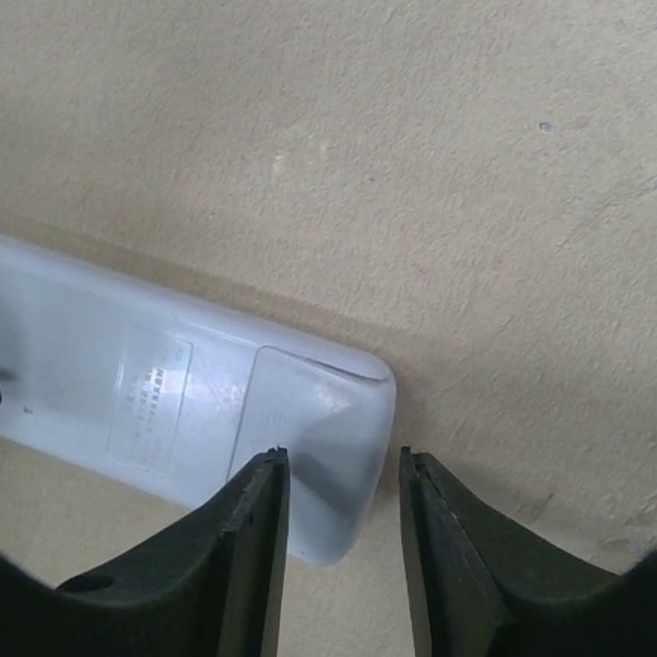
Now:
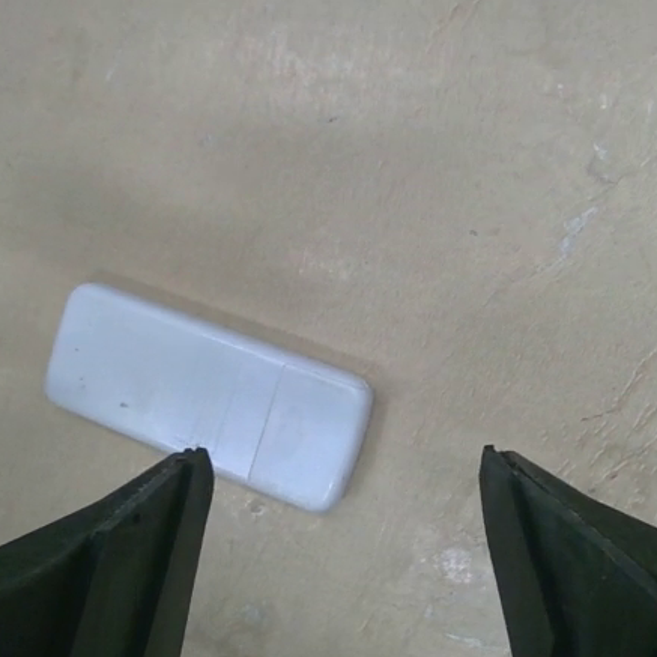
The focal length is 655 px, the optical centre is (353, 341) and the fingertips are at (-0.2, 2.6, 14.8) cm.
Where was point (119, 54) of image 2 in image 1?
out of view
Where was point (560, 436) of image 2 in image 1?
out of view
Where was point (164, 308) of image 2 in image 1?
[67, 265]
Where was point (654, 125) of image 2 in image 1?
out of view
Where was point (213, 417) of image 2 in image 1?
[160, 425]
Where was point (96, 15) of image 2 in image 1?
out of view
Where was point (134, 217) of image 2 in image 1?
[10, 118]
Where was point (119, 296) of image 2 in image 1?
out of view
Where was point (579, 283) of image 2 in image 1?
out of view
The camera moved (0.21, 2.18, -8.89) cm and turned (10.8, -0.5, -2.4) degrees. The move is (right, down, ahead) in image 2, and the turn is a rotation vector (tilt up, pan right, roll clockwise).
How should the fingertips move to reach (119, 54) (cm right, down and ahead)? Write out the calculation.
Match in image 1: out of view, so can't triangulate
Depth by eye ≈ 27.9 cm
Right of the camera ≈ -10.1 cm
Down from the camera ≈ -12.3 cm
From the fingertips = (right, down, depth) − fingertips = (-10.1, -12.3, 27.9) − (-0.2, 2.6, 14.8) = (-9.9, -14.9, 13.1) cm
Between the fingers? no
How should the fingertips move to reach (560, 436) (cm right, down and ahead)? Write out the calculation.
Match in image 1: out of view, so can't triangulate
Depth by eye ≈ 23.8 cm
Right of the camera = (x − centre x) × depth / focal length = (560 − 353) × 23.8 / 655 = 7.5 cm
Down from the camera = (y − centre y) × depth / focal length = (436 − 341) × 23.8 / 655 = 3.5 cm
From the fingertips = (right, down, depth) − fingertips = (7.5, 3.5, 23.8) − (-0.2, 2.6, 14.8) = (7.7, 0.9, 9.0) cm
Between the fingers? no
